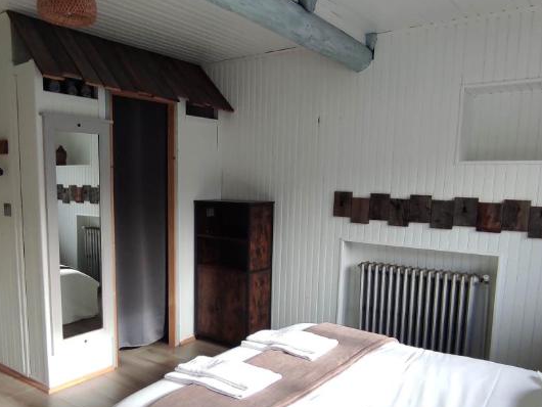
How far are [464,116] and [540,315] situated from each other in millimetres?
1311

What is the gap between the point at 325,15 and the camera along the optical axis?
3.13 meters

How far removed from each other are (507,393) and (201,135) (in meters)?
2.97

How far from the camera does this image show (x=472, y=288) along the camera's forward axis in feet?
10.6

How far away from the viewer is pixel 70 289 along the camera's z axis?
319cm

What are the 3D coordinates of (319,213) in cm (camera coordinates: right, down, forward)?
(36, 9, 384)

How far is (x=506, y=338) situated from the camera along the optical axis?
315 cm

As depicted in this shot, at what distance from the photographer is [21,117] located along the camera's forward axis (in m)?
3.00

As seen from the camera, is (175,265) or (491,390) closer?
(491,390)

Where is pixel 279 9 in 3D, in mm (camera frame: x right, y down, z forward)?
(27, -994, 2698)

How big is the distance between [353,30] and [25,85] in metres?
2.13

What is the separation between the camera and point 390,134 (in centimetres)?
354

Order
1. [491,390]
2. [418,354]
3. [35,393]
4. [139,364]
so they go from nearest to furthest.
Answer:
[491,390] → [418,354] → [35,393] → [139,364]

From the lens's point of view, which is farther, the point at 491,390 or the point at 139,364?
the point at 139,364

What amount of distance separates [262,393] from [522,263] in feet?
6.56

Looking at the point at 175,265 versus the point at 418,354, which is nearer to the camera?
the point at 418,354

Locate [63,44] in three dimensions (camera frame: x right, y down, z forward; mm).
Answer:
(-1333, -1000, 3120)

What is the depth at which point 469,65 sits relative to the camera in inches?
129

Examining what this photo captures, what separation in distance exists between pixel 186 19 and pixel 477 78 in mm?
1853

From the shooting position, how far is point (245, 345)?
8.33 feet

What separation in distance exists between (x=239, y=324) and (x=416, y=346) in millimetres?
1373

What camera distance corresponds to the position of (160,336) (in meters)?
4.03

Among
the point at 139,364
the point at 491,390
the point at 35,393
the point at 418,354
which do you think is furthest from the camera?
the point at 139,364
